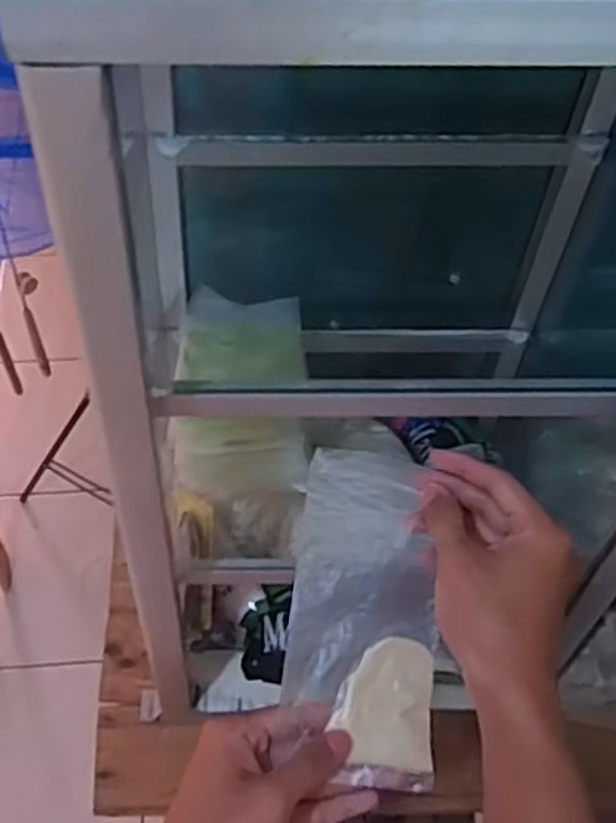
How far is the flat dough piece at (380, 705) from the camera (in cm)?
50.0
